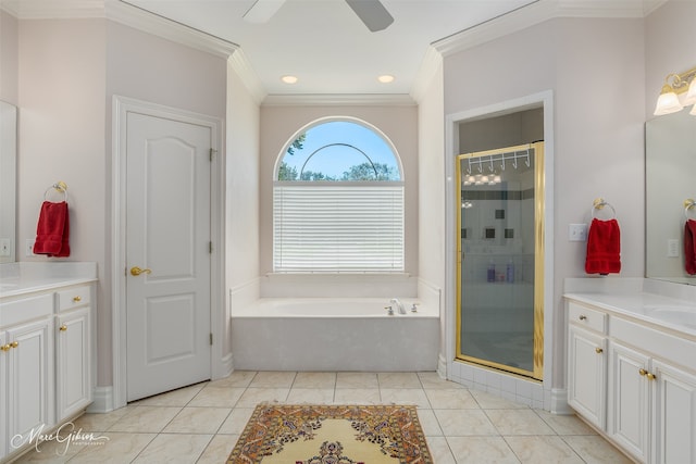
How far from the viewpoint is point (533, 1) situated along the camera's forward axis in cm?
251

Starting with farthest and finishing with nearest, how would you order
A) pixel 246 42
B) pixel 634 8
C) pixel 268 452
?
pixel 246 42, pixel 634 8, pixel 268 452

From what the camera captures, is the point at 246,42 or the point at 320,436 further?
the point at 246,42

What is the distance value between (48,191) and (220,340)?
1.64 metres

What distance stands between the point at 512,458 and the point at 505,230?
1599 millimetres

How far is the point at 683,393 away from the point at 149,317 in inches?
123

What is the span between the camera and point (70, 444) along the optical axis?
2.19 meters

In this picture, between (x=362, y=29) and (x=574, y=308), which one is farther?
(x=362, y=29)

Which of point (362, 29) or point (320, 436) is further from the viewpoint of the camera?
point (362, 29)

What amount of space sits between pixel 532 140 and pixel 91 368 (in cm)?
374

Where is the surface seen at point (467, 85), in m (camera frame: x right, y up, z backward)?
(0.95, 1.17, -2.96)

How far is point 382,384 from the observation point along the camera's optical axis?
10.0 ft

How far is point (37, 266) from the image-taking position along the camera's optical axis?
253 centimetres

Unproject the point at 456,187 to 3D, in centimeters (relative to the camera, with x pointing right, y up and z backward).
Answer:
(90, 37, -308)

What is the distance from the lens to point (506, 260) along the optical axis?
2965mm

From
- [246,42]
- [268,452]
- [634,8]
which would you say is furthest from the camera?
[246,42]

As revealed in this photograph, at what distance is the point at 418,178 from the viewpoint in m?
4.22

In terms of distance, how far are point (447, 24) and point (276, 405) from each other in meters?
3.07

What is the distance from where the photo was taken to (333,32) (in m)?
2.91

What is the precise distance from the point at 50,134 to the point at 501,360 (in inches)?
144

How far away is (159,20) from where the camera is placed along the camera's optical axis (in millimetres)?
2691

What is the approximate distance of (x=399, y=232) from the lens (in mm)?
4277

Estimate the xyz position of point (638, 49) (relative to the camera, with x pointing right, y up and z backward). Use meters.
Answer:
(2.00, 1.25, -2.55)
